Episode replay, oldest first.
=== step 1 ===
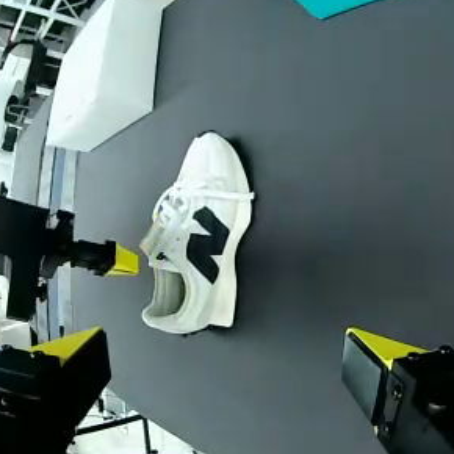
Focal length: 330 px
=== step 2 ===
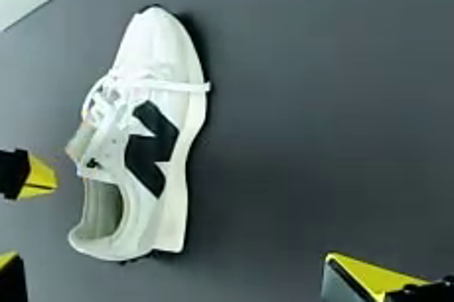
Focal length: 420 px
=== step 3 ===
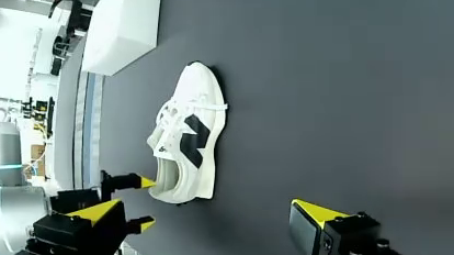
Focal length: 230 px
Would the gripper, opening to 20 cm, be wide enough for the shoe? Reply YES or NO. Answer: YES.
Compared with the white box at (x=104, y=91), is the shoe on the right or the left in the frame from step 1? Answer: Right.
